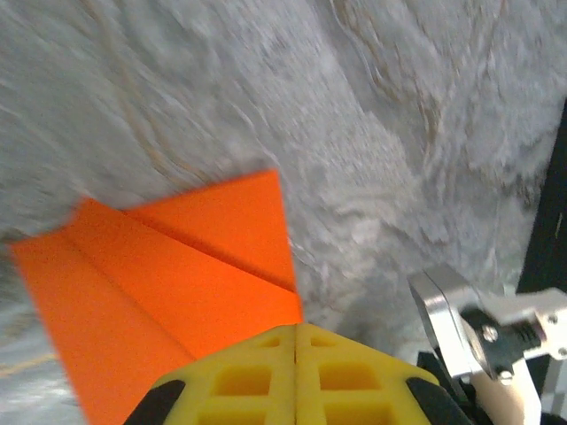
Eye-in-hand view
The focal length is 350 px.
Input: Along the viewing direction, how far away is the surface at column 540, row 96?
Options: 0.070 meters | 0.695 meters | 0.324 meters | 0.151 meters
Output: 0.324 meters
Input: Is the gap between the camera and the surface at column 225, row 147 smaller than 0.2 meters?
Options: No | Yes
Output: Yes
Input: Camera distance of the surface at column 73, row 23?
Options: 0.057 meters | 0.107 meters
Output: 0.107 meters
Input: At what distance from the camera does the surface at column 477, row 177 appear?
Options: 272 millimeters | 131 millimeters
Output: 272 millimeters
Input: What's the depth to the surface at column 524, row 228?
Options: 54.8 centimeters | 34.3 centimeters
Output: 34.3 centimeters
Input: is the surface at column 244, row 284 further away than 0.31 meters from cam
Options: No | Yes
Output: No
